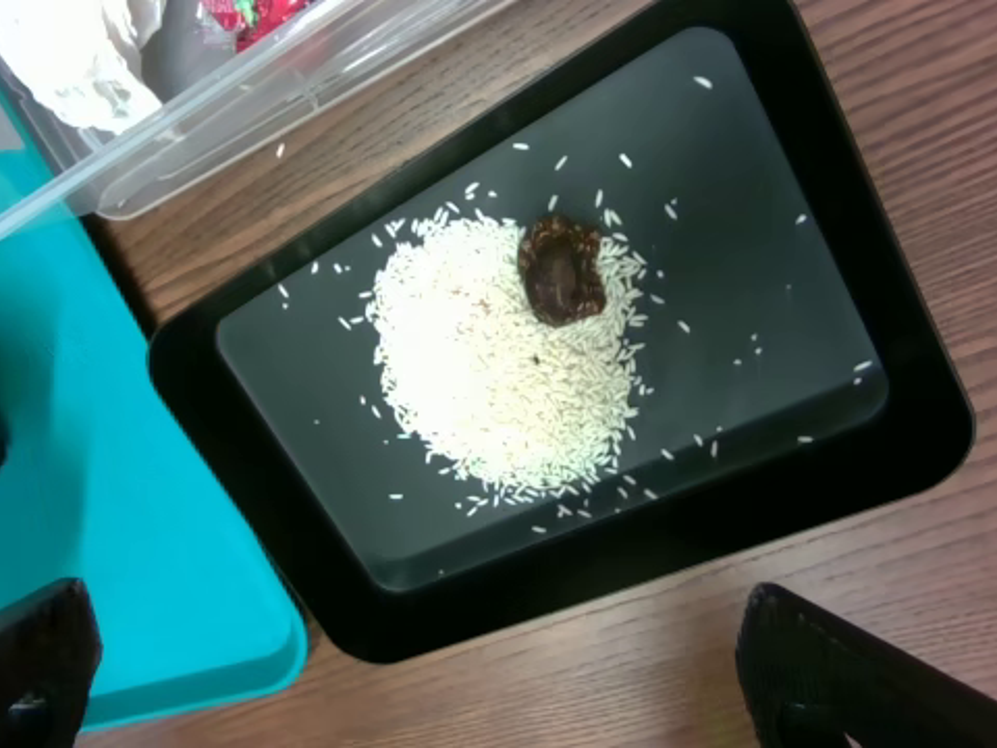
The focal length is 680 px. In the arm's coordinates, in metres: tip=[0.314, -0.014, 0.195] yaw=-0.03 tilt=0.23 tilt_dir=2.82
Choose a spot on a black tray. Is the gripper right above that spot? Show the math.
Black tray: pixel (412, 574)
Going straight down, the gripper lands at: (521, 296)
Error right in the image ≈ -0.046 m
Error up in the image ≈ -0.151 m
Image right, in the arm's axes = (cos(yaw), sin(yaw)) = (cos(-0.03), sin(-0.03)) = (1.000, -0.030)
Image up, in the arm's axes = (-sin(yaw), cos(yaw)) = (0.030, 1.000)
Move = error right × image right + error up × image up = -0.046 × (1.000, -0.030) + (-0.151) × (0.030, 1.000) = (-0.051, -0.150) m
Goal = tip + move = (0.314, -0.014) + (-0.051, -0.150) = (0.263, -0.164) m
Length of the move = √((-0.051)² + (-0.150)²) = 0.158 m
Lined up (within 0.02 m)? 0.158 ≥ 0.02, so no
